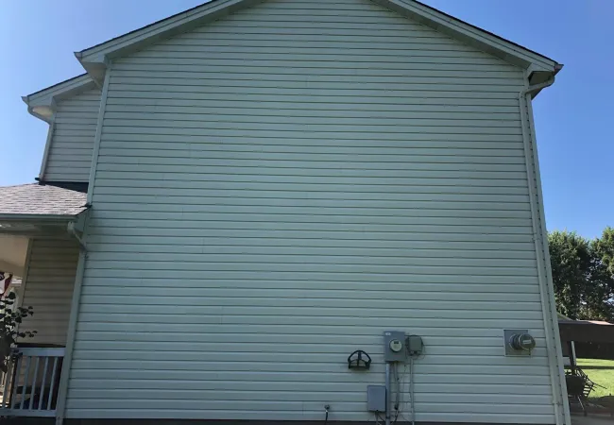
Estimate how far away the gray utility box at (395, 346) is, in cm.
517.2
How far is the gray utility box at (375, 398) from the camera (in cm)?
505.5
